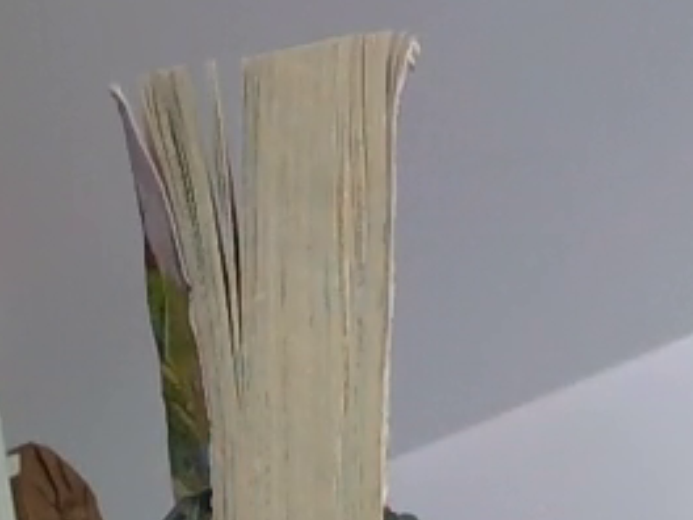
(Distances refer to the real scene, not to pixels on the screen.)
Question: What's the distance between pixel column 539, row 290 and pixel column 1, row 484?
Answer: Pixel column 1, row 484 lies at a distance from pixel column 539, row 290 of about 409 mm.

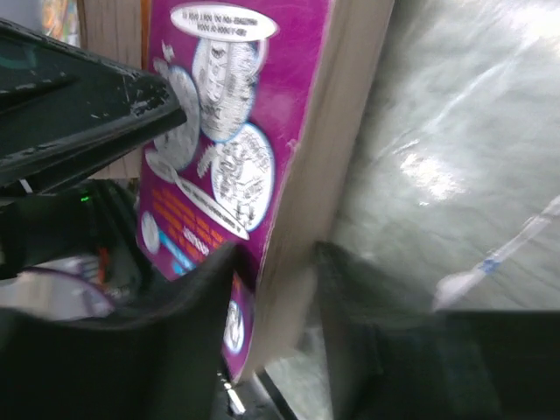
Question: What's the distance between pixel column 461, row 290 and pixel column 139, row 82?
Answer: Pixel column 139, row 82 lies at a distance from pixel column 461, row 290 of about 141 mm.

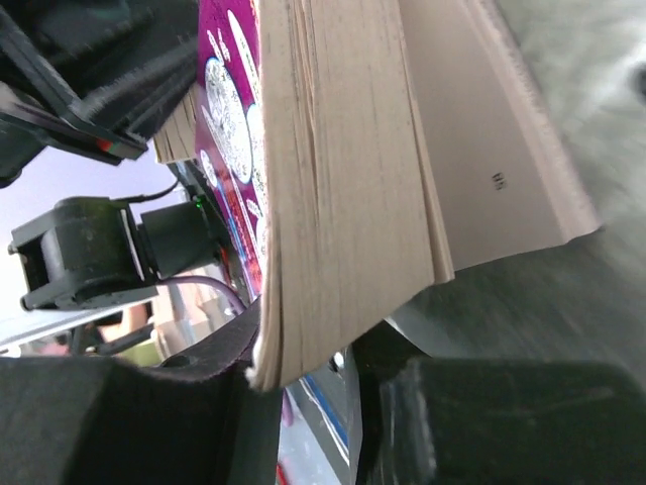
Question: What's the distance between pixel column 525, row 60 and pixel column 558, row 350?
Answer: Pixel column 558, row 350 lies at a distance from pixel column 525, row 60 of about 61 mm.

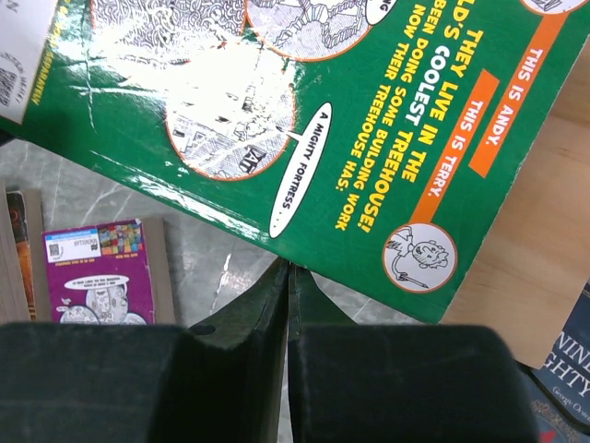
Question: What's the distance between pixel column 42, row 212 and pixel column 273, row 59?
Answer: Pixel column 273, row 59 lies at a distance from pixel column 42, row 212 of about 410 mm.

